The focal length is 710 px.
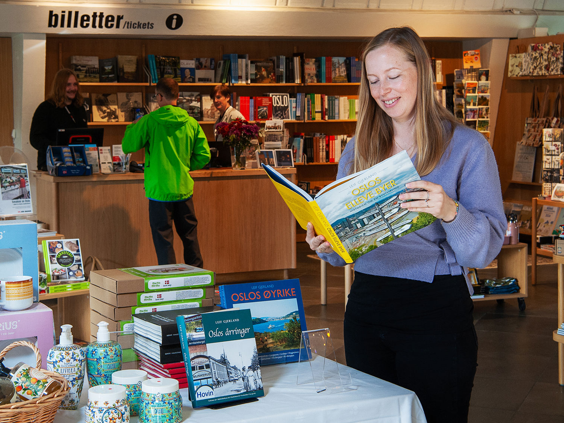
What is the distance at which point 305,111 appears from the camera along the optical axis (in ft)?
29.4

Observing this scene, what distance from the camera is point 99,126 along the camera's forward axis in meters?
8.15

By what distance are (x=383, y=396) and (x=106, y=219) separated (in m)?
4.72

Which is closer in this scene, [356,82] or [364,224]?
[364,224]

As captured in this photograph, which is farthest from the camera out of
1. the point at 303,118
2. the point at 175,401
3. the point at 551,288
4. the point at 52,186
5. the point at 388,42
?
the point at 303,118

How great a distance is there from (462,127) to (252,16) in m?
6.63

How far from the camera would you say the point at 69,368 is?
162cm

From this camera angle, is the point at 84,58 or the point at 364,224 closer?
the point at 364,224

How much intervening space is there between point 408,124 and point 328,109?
23.9 ft

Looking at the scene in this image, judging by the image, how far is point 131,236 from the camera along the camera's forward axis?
6.22 meters

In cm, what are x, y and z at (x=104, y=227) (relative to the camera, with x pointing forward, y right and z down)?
(608, -154, 14)

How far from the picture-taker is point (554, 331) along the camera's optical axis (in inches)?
161

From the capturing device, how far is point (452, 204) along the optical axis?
1.70 m

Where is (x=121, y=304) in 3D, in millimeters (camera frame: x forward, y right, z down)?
(1937, -444, 258)

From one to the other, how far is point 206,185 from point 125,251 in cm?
96

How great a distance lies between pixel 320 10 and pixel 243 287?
7.06 metres

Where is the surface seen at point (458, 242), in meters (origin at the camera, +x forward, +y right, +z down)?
(1.75, 0.43, 0.08)

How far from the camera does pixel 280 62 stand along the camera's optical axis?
347 inches

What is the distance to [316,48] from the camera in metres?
9.17

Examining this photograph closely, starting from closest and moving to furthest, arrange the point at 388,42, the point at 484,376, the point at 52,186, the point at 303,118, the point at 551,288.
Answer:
the point at 388,42 → the point at 484,376 → the point at 52,186 → the point at 551,288 → the point at 303,118

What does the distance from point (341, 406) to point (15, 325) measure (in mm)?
840

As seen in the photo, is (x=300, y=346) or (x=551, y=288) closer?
(x=300, y=346)

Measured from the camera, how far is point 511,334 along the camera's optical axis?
5.25 m
